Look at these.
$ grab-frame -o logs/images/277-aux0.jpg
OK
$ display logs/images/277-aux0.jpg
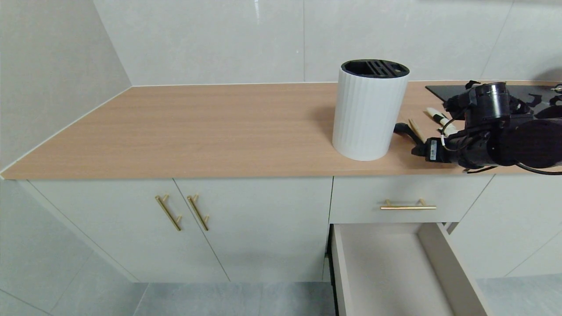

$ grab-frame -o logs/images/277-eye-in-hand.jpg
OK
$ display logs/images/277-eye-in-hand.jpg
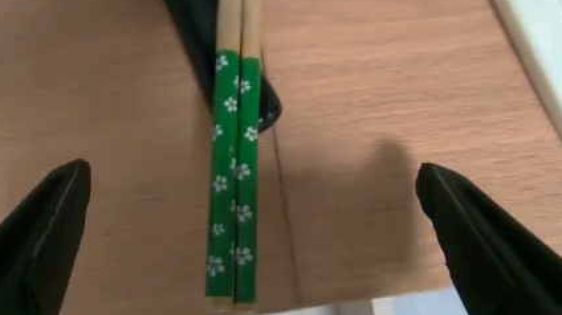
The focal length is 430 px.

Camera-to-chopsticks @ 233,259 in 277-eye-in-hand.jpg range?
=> Approx. 133 mm
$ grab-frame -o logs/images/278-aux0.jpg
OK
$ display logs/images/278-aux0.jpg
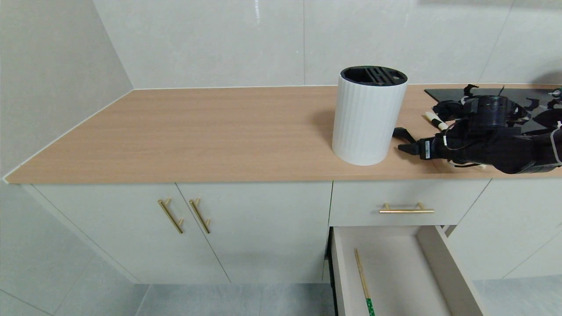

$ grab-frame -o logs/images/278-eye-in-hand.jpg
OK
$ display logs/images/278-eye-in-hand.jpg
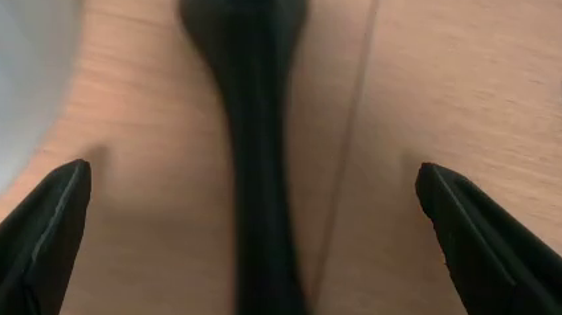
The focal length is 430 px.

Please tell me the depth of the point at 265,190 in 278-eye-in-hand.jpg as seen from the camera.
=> Approx. 142 mm
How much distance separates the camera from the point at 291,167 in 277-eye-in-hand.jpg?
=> Approx. 156 mm
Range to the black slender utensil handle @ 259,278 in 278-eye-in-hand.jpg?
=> Approx. 132 mm
